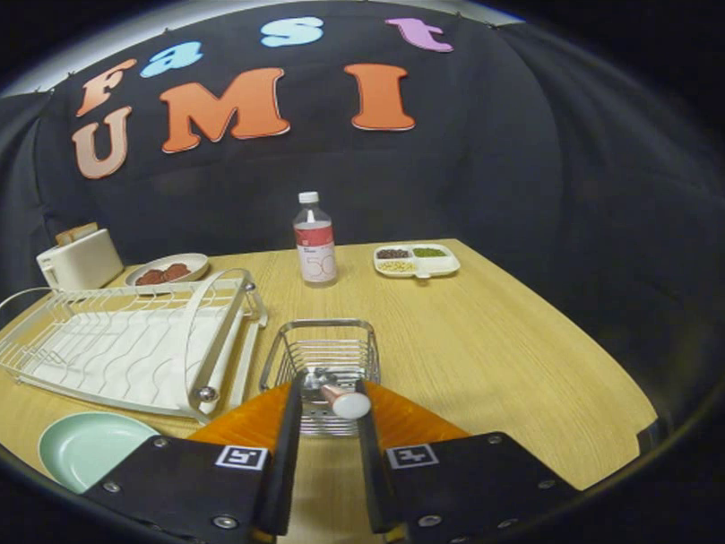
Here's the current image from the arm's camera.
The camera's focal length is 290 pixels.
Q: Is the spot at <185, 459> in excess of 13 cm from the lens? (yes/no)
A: No.
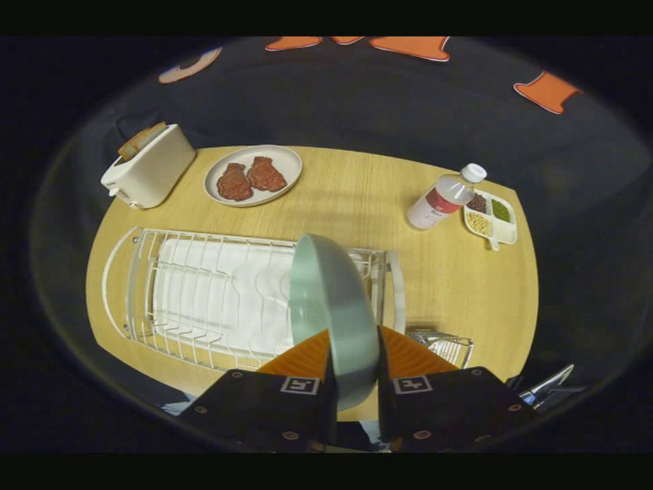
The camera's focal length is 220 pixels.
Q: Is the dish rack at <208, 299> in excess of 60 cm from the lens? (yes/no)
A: No.
